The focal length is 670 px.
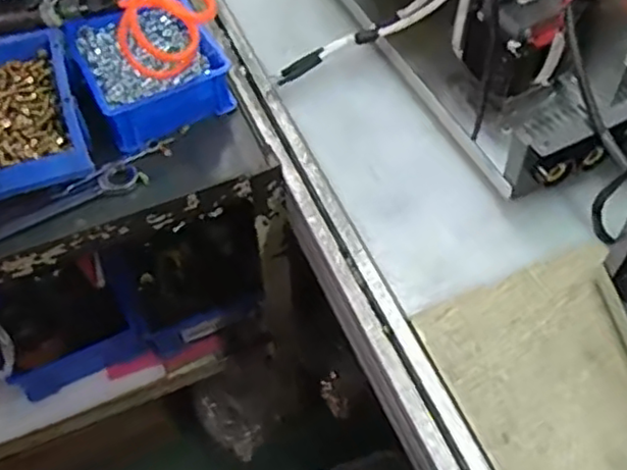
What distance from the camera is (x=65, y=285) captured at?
1.052 m

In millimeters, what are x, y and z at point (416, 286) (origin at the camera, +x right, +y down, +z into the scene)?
(100, 51, 659)

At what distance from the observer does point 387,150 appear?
2.470 ft

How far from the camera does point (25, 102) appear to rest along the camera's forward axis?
2.476 ft

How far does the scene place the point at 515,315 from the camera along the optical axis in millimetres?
629

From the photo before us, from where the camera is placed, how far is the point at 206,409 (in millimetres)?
1246

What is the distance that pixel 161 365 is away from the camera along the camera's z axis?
105.3 cm

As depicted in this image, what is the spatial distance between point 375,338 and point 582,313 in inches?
7.57

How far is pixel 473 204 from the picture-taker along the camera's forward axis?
0.704 meters

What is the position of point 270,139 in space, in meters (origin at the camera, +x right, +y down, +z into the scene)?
(-0.049, -0.108, 0.769)

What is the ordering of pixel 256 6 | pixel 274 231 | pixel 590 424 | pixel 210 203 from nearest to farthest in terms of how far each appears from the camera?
pixel 590 424
pixel 210 203
pixel 274 231
pixel 256 6

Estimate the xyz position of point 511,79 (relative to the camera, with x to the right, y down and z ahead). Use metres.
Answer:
(0.211, -0.166, 0.733)

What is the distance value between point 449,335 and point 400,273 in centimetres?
8.0

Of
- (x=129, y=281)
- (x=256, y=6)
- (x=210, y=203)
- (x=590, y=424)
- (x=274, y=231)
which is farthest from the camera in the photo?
(x=129, y=281)

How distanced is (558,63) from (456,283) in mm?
271

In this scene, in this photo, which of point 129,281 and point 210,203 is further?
point 129,281

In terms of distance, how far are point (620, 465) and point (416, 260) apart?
252 mm

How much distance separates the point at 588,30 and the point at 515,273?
0.289m

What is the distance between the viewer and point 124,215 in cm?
70.9

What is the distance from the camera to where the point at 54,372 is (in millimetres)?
989

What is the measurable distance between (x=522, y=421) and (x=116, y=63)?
1.969 ft

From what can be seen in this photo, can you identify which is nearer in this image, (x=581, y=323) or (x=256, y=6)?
(x=581, y=323)

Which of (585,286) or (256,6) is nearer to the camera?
(585,286)
